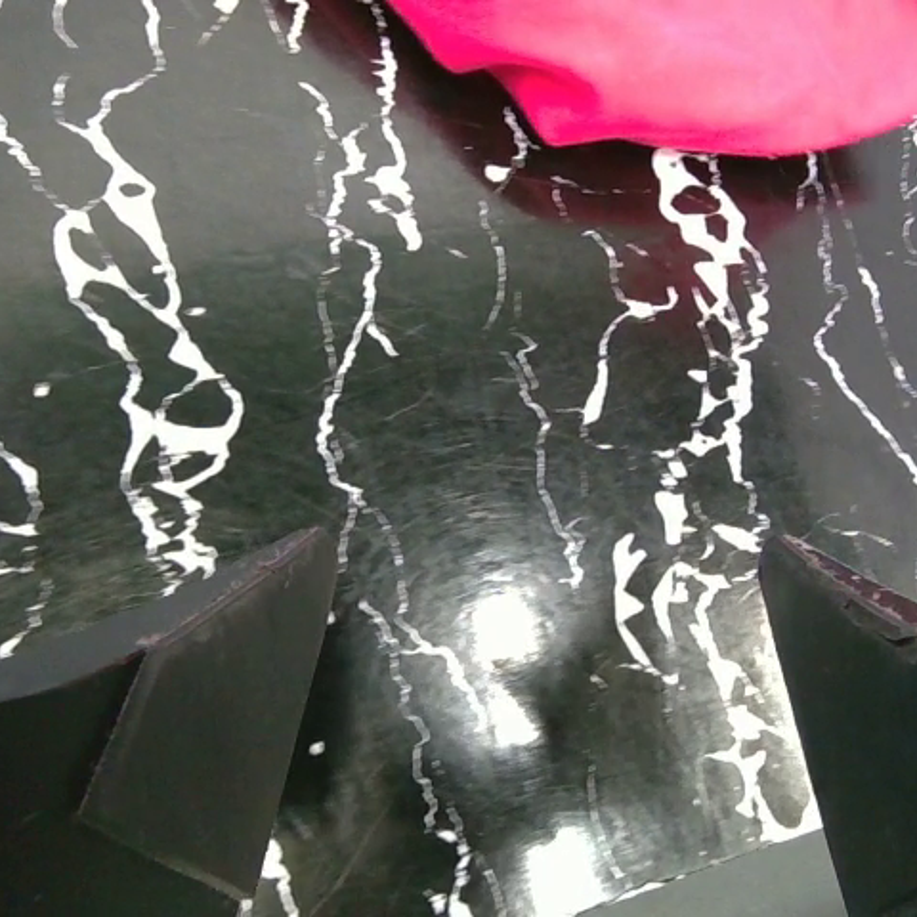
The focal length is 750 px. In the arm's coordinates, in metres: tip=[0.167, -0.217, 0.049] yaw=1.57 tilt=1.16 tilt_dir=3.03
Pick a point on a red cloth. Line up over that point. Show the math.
Red cloth: at (759, 77)
Spot straight below the gripper: (508, 586)
Offset right in the image ≈ 0.062 m
Offset up in the image ≈ 0.142 m
Image right, in the arm's axes = (cos(yaw), sin(yaw)) = (cos(1.57), sin(1.57)) = (0.001, 1.000)
Image up, in the arm's axes = (-sin(yaw), cos(yaw)) = (-1.000, 0.001)
Move = offset right × image right + offset up × image up = 0.062 × (0.001, 1.000) + 0.142 × (-1.000, 0.001) = (-0.142, 0.062) m
Goal = tip + move = (0.167, -0.217) + (-0.142, 0.062) = (0.025, -0.155) m
Distance to move = √((-0.142)² + 0.062²) = 0.155 m
Lined up to begin with (within 0.02 m)? 0.155 ≥ 0.02, so no
